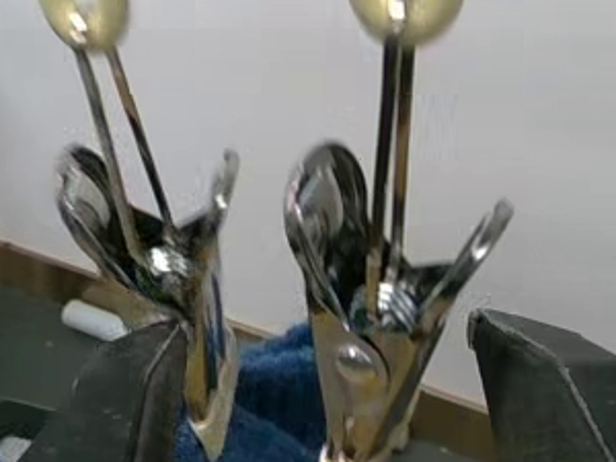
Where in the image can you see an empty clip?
[370,309]

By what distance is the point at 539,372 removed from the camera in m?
0.086

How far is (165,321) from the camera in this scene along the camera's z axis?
0.309ft

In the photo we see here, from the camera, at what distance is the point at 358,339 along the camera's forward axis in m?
0.132

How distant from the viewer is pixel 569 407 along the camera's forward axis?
78mm

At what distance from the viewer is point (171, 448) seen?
0.272ft

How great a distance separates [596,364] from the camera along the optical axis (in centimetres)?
8.2

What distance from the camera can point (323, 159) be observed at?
126mm
